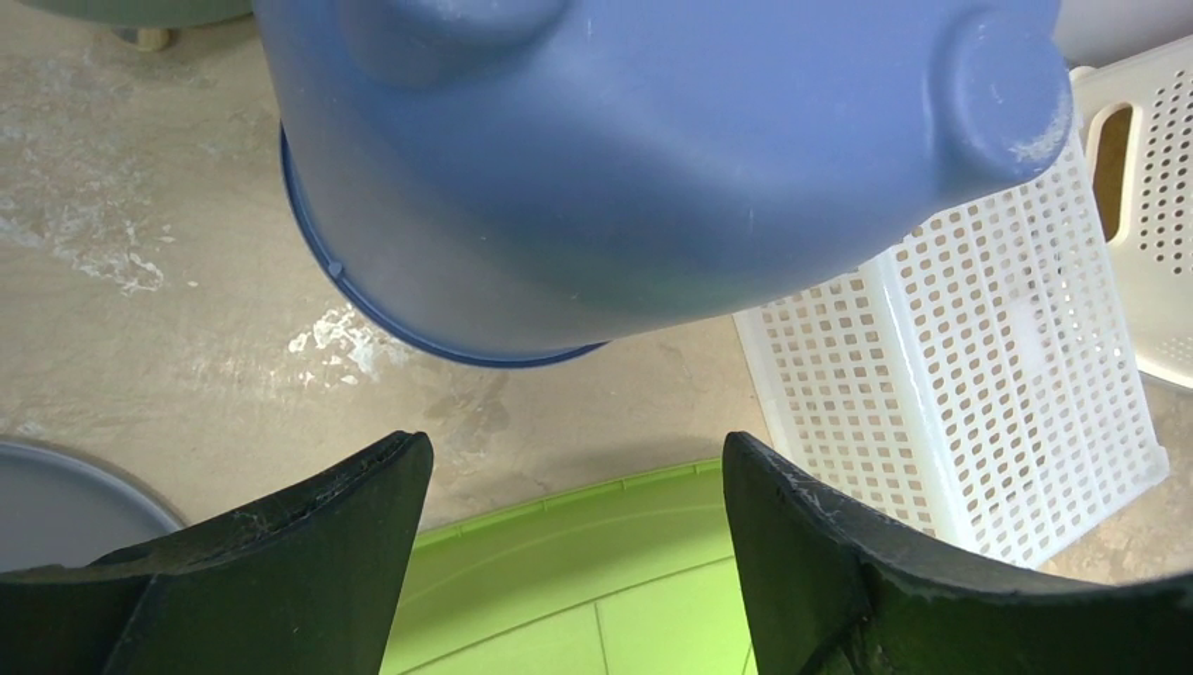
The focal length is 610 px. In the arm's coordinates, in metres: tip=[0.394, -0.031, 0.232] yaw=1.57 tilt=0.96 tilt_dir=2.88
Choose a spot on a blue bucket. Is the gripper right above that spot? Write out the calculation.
Blue bucket: pixel (585, 169)
Spot straight below the gripper: (462, 410)
Gap right in the image: about -0.012 m, after correcting for the viewing angle (in raw pixels, the point is right of the landing spot)
Gap up in the image: about 0.051 m
Image right, in the arm's axes = (cos(yaw), sin(yaw)) = (cos(1.57), sin(1.57)) = (0.001, 1.000)
Image up, in the arm's axes = (-sin(yaw), cos(yaw)) = (-1.000, 0.001)
Move = gap right * image right + gap up * image up = -0.012 * (0.001, 1.000) + 0.051 * (-1.000, 0.001) = (-0.051, -0.012) m
Target = tip + move = (0.394, -0.031) + (-0.051, -0.012) = (0.343, -0.043) m
Distance to move = sqrt((-0.051)^2 + (-0.012)^2) = 0.052 m
Lined up (within 0.02 m)? 0.052 >= 0.02, so no
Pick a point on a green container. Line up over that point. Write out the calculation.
Green container: pixel (577, 584)
Spot straight below the gripper: (462, 410)
Gap right in the image: about 0.047 m
Gap up in the image: about -0.082 m
Image right, in the arm's axes = (cos(yaw), sin(yaw)) = (cos(1.57), sin(1.57)) = (0.001, 1.000)
Image up, in the arm's axes = (-sin(yaw), cos(yaw)) = (-1.000, 0.001)
Move = gap right * image right + gap up * image up = 0.047 * (0.001, 1.000) + (-0.082) * (-1.000, 0.001) = (0.082, 0.047) m
Target = tip + move = (0.394, -0.031) + (0.082, 0.047) = (0.476, 0.016) m
Distance to move = sqrt(0.082^2 + 0.047^2) = 0.095 m
Lined up before the move (within 0.02 m)? 0.095 >= 0.02, so no
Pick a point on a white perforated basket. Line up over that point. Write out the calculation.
White perforated basket: pixel (941, 366)
Spot straight below the gripper: (462, 410)
Gap right in the image: about 0.254 m
Gap up in the image: about 0.026 m
Image right, in the arm's axes = (cos(yaw), sin(yaw)) = (cos(1.57), sin(1.57)) = (0.001, 1.000)
Image up, in the arm's axes = (-sin(yaw), cos(yaw)) = (-1.000, 0.001)
Move = gap right * image right + gap up * image up = 0.254 * (0.001, 1.000) + 0.026 * (-1.000, 0.001) = (-0.026, 0.254) m
Target = tip + move = (0.394, -0.031) + (-0.026, 0.254) = (0.368, 0.223) m
Distance to move = sqrt((-0.026)^2 + 0.254^2) = 0.255 m
Lined up before the move (within 0.02 m)? 0.255 >= 0.02, so no
